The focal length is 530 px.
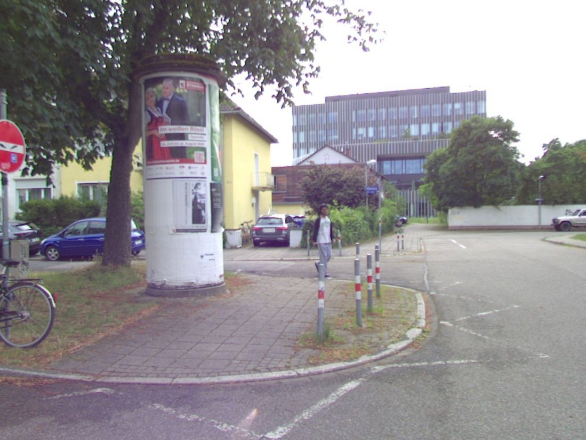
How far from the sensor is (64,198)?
28876 millimetres

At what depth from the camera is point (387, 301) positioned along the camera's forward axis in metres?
9.00

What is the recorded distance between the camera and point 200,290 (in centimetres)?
895

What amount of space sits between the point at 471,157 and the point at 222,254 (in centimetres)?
4147

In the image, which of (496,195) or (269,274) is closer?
(269,274)

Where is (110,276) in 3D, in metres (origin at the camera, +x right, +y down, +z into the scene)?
(-3.77, 1.14, 10.81)

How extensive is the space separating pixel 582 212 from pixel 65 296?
45588mm

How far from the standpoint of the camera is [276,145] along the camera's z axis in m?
38.6

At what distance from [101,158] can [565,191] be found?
4561cm

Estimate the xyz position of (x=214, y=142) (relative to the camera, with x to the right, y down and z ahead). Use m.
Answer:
(-1.38, -1.31, 9.23)

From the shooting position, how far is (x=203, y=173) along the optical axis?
8.97m

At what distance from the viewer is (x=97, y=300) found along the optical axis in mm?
8524

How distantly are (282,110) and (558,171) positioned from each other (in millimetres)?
44175

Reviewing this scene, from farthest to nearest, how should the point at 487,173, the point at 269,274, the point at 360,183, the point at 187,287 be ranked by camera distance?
the point at 487,173 > the point at 360,183 > the point at 269,274 > the point at 187,287

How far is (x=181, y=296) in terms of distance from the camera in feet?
28.9

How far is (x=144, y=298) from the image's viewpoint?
350 inches

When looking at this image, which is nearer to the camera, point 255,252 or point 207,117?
point 207,117

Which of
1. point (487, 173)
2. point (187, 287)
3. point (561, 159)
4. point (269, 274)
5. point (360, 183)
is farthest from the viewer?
point (561, 159)

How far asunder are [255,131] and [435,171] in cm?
2389

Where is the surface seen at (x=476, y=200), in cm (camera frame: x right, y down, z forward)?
(1665, -171, 4952)

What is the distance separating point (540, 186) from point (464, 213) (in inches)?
262

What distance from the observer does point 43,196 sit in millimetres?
29585

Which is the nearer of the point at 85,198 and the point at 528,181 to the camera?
the point at 85,198
